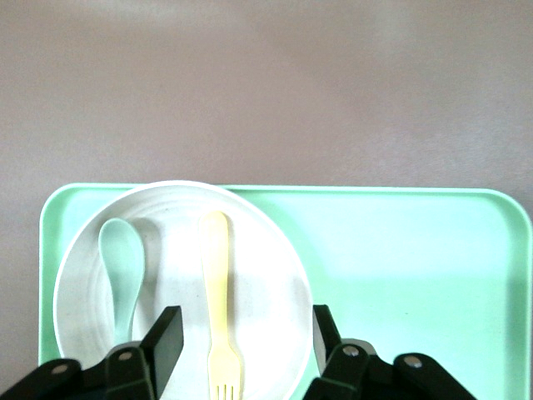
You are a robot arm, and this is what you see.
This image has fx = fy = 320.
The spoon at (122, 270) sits 24.9 cm from the camera.
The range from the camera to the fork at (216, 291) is 24.8 cm.
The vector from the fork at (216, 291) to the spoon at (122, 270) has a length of 7.4 cm.
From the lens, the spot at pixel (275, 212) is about 25.4 cm away.
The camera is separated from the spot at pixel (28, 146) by 28.0 cm.
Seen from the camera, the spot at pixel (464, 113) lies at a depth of 24.3 cm.
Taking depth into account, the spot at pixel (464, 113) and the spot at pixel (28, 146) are 36.2 cm apart.
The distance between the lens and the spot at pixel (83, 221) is 26.8 cm.
